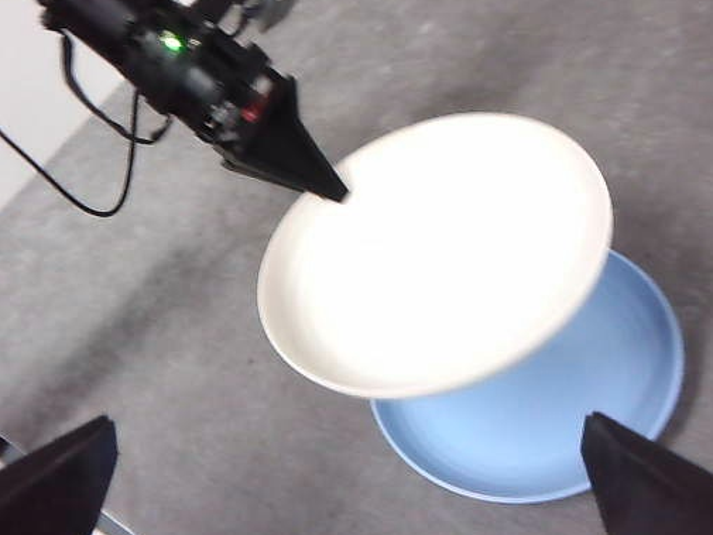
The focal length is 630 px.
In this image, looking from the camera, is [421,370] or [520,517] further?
[520,517]

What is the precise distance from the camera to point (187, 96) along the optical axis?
356mm

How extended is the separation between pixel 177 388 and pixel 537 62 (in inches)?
17.57

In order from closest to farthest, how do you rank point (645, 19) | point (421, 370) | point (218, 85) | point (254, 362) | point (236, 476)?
point (421, 370), point (218, 85), point (236, 476), point (254, 362), point (645, 19)

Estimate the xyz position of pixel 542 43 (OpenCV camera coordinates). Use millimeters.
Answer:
(181, -218, 628)

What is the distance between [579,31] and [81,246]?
55.8 cm

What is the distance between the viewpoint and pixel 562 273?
318mm

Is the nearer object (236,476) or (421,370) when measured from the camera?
(421,370)

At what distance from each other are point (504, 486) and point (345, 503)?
107 mm

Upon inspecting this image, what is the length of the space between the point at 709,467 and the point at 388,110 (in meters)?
0.430

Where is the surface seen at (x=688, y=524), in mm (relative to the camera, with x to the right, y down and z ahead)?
(46, 36, 89)

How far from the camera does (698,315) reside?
41.8cm

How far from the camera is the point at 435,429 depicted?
426 mm

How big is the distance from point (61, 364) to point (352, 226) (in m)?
0.355

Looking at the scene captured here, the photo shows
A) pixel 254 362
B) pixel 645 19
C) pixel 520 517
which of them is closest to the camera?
pixel 520 517

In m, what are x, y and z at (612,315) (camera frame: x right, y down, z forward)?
(0.174, 0.033, 0.435)

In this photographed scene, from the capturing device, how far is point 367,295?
0.380 m

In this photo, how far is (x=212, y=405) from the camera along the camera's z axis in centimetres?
50.8

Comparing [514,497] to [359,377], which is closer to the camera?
[359,377]

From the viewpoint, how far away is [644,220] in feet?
1.550

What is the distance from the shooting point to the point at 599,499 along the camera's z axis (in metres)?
0.115

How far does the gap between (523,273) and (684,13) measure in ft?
1.298

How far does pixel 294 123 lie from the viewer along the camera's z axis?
0.383m
